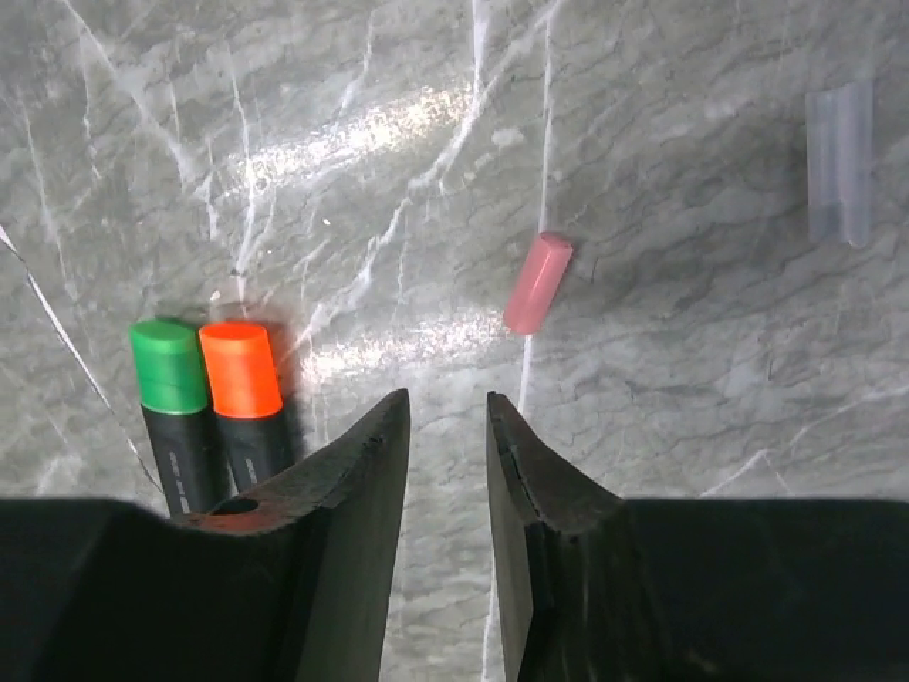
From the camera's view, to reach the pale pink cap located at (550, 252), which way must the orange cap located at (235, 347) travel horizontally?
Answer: right
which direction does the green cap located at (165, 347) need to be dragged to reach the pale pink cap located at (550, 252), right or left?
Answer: right
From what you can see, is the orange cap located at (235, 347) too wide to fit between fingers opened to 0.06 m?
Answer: no
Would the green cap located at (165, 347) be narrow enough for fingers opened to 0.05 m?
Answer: yes
